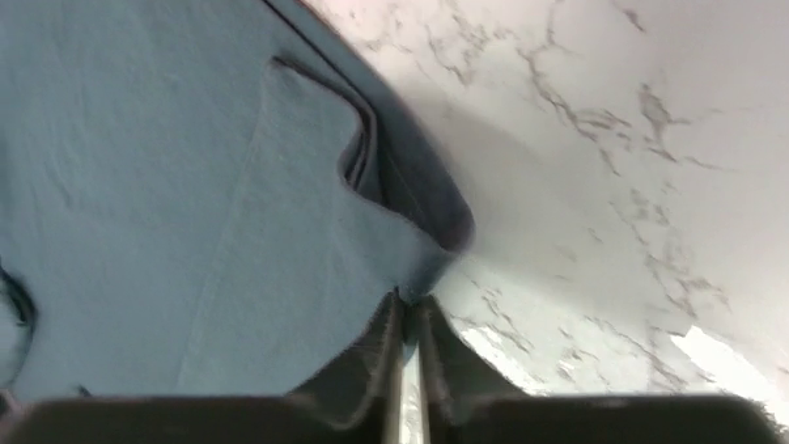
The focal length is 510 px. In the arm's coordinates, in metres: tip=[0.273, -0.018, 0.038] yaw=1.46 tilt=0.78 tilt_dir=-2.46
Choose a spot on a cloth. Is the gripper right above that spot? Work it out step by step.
Cloth: at (263, 208)
Spot straight below the gripper: (459, 272)
Error right in the picture ≈ -0.093 m
Error up in the picture ≈ 0.007 m
Picture right, in the arm's axes = (cos(yaw), sin(yaw)) = (cos(1.46), sin(1.46)) = (0.111, 0.994)
Picture up, in the arm's axes = (-sin(yaw), cos(yaw)) = (-0.994, 0.111)
Move = error right × picture right + error up × picture up = -0.093 × (0.111, 0.994) + 0.007 × (-0.994, 0.111) = (-0.017, -0.092) m
Goal = tip + move = (0.273, -0.018) + (-0.017, -0.092) = (0.256, -0.110) m
Length of the move = √((-0.017)² + (-0.092)²) = 0.094 m
Lined up (within 0.02 m)? 0.094 ≥ 0.02, so no
